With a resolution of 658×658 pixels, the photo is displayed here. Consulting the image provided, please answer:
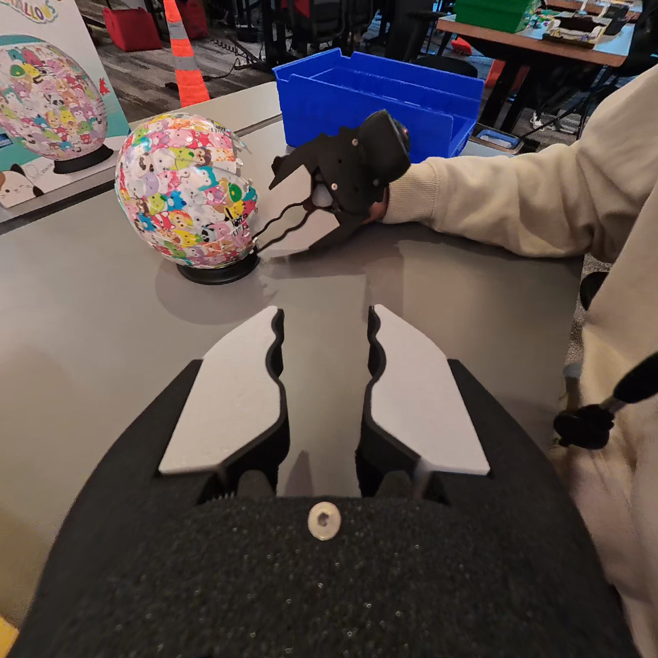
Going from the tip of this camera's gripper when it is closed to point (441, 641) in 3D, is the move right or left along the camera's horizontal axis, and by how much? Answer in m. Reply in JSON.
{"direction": "right", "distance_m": 0.016}

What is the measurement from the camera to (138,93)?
235.9 centimetres

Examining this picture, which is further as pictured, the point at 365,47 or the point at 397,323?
the point at 365,47

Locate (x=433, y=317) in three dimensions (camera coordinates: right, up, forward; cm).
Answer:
(11.0, 1.2, 28.9)

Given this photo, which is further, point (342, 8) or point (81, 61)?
point (342, 8)

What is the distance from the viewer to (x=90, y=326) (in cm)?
25.3

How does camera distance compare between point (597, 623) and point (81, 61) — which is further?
point (81, 61)

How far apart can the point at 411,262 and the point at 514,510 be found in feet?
1.026

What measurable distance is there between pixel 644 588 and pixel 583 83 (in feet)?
6.240

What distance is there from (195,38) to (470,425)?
17.279ft

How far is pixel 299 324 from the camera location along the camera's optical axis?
0.272 meters

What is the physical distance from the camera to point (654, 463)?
0.175 metres

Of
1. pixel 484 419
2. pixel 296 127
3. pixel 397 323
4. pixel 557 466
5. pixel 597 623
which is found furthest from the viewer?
pixel 296 127

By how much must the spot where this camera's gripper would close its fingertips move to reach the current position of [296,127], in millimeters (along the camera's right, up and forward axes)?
(-54, 328, 319)

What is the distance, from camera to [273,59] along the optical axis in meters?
2.800

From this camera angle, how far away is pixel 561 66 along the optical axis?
1164 millimetres

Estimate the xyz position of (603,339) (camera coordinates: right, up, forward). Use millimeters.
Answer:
(245, -9, 246)

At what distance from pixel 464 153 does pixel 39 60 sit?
2.045 ft

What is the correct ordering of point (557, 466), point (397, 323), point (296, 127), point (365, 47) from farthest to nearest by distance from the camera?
point (365, 47) → point (296, 127) → point (557, 466) → point (397, 323)

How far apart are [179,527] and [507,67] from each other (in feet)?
6.230

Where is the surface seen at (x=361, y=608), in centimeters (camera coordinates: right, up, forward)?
(0.5, -4.0, 4.0)

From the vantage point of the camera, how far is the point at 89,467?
0.189 metres

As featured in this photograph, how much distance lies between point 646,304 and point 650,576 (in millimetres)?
183

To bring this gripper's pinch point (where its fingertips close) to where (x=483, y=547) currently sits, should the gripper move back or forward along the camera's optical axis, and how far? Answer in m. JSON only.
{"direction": "back", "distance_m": 0.097}

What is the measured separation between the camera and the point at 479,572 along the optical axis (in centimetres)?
4.3

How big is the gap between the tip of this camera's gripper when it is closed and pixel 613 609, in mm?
122

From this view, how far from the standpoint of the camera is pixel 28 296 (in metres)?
0.267
